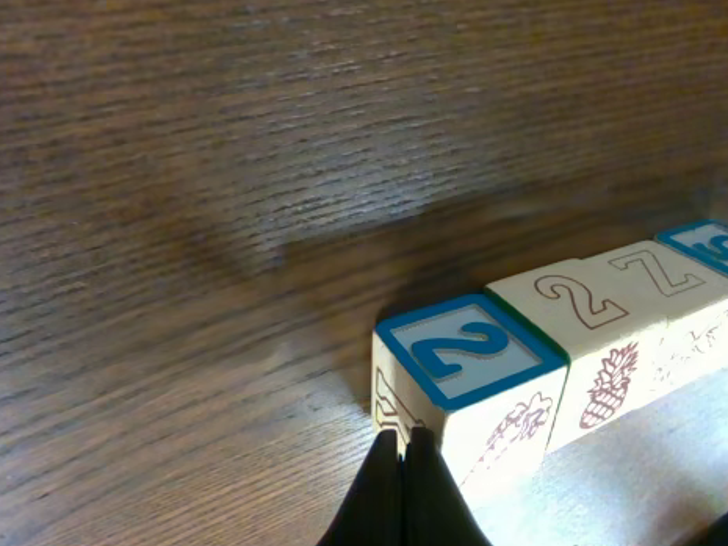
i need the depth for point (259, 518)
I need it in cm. 12 cm
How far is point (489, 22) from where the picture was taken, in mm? 88 mm
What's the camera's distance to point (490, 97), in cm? 10 cm
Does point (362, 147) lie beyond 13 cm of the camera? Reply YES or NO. NO
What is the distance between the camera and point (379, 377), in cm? 11 cm
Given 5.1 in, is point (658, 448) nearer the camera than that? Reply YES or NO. NO
